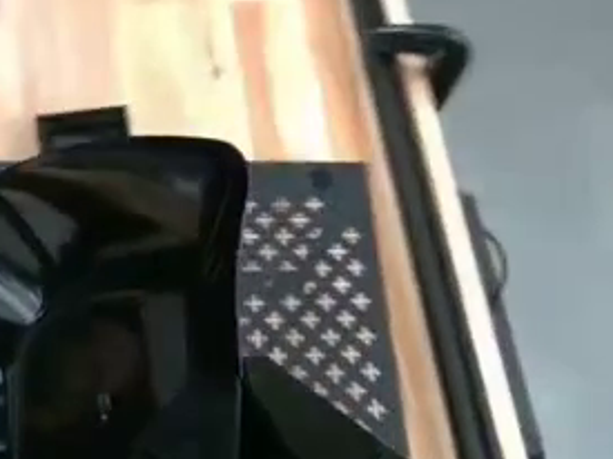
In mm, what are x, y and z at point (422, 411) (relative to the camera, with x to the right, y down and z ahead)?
(69, 111, 456)

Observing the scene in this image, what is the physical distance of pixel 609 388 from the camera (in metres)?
1.437

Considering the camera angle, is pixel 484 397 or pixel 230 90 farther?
pixel 230 90

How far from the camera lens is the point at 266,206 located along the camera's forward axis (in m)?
0.338

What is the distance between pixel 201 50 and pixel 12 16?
0.468 ft

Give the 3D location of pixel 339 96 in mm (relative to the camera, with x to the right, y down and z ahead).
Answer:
(22, -96, 545)

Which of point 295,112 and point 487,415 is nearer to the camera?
point 487,415

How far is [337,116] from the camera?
21.12 inches

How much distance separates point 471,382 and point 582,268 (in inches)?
45.37

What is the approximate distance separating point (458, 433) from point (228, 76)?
0.288 metres

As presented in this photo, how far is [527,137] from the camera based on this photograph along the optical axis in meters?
1.641

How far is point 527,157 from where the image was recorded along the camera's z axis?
5.311 feet

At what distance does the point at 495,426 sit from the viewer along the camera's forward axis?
45.1 centimetres

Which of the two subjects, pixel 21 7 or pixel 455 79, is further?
pixel 455 79

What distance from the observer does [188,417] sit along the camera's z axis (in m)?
0.079

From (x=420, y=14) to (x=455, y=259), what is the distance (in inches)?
52.66

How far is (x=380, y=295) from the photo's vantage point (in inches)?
13.04

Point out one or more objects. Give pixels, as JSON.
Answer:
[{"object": "glossy black plate", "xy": [52, 359]}]
